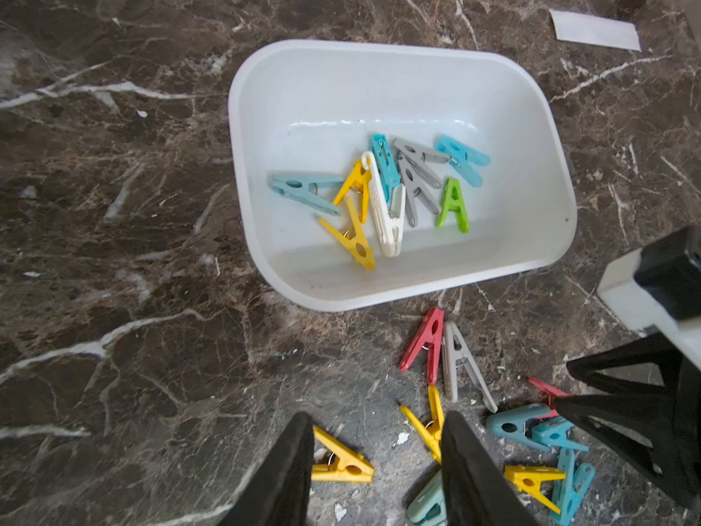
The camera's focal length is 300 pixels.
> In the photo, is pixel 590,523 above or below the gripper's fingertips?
below
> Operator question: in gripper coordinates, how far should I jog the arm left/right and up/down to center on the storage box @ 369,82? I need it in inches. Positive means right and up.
[-0.2, 4.0]
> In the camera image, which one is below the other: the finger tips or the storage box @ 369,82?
the finger tips
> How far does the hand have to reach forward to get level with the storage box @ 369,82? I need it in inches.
7.8
